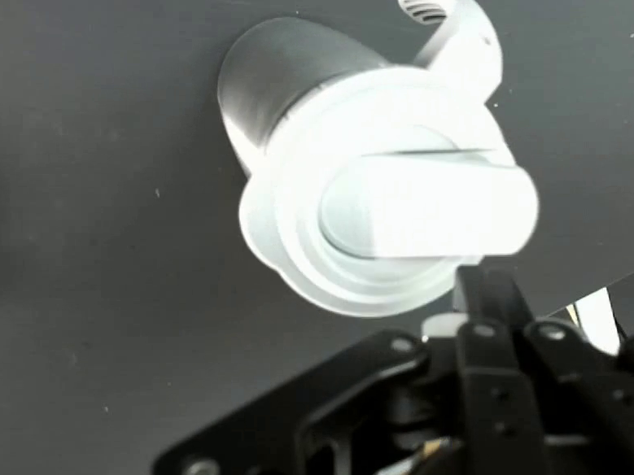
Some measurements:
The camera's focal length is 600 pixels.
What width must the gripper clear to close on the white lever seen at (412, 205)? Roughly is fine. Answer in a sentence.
The span of the white lever seen at (412, 205) from edge to edge is 3 cm.
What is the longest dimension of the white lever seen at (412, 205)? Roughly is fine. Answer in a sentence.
In the real world, the longest dimension of the white lever seen at (412, 205) is about 7 cm.
